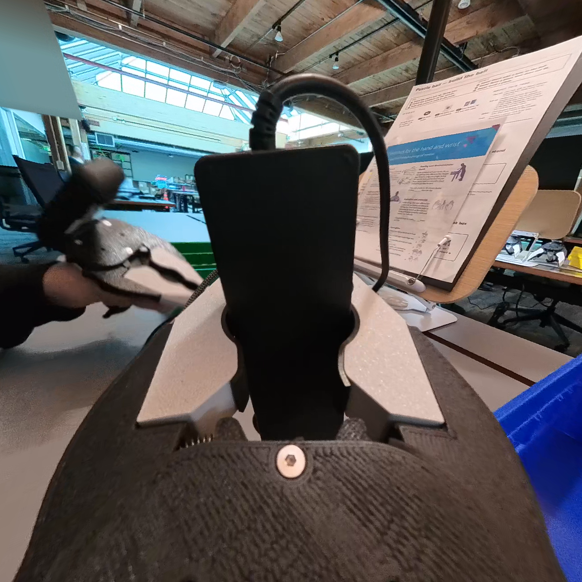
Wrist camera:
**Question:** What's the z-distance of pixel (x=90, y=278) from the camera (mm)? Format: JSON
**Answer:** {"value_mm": 243}

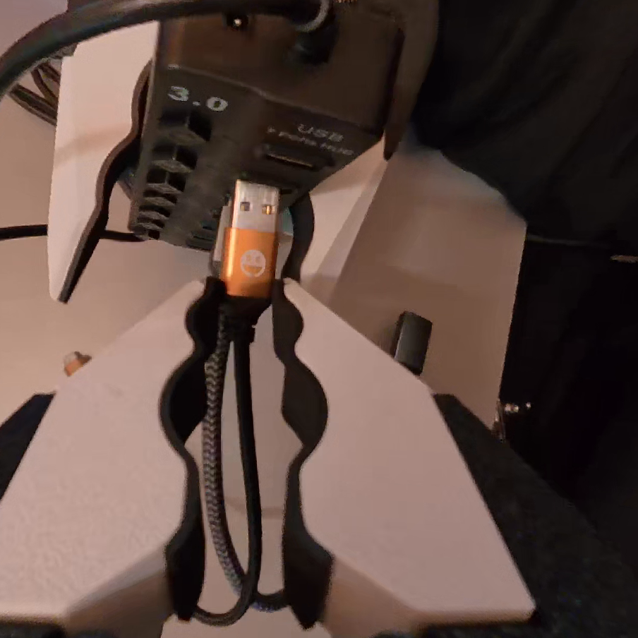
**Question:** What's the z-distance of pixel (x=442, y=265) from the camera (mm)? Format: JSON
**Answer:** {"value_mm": 320}

